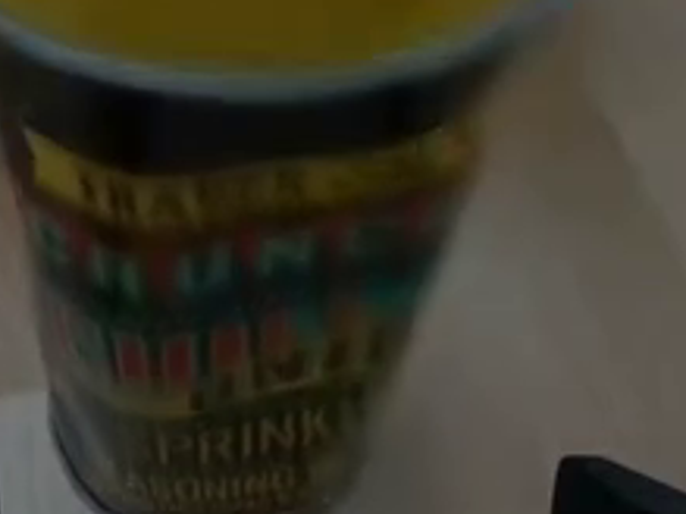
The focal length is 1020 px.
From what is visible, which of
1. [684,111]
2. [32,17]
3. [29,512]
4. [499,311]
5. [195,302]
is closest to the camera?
[32,17]

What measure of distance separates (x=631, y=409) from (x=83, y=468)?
3.38 inches

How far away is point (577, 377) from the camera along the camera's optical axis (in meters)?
0.168

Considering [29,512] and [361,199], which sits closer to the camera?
[361,199]

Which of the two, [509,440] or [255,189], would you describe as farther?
[509,440]

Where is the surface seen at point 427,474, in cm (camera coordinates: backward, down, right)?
(-15.5, 3.3, 1.2)

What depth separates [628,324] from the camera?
17.5 centimetres

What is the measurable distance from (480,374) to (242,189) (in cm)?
10.2

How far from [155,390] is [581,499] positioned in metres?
0.043

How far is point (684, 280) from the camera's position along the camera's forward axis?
181 millimetres

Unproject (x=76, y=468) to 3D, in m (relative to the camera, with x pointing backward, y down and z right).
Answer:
(-0.140, 0.030, -0.038)

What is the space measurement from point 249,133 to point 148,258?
0.055 feet

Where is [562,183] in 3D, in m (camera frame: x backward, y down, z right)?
(-0.190, -0.013, 0.038)

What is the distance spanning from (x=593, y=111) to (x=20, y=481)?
124 mm

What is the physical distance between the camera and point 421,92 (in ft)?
0.224

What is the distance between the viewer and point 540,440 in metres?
0.161

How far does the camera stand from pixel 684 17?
21.7cm

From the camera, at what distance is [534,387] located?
16.6cm

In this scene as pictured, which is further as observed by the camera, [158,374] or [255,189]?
[158,374]

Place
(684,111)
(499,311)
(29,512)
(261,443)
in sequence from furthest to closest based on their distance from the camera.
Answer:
(684,111), (499,311), (29,512), (261,443)

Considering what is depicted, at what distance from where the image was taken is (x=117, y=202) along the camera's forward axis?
7.2 centimetres

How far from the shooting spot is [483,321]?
172 millimetres

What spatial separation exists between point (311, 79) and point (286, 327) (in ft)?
0.107
